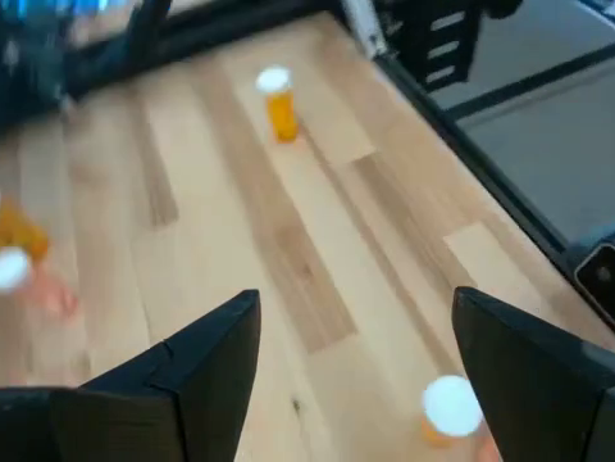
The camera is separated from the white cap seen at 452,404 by 19 cm.
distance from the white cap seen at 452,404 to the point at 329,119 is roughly 28 cm
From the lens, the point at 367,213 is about 33 cm away.
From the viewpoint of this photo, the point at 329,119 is 39 cm away.
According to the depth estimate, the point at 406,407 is 25 cm from the camera.
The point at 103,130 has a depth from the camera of 42 cm.
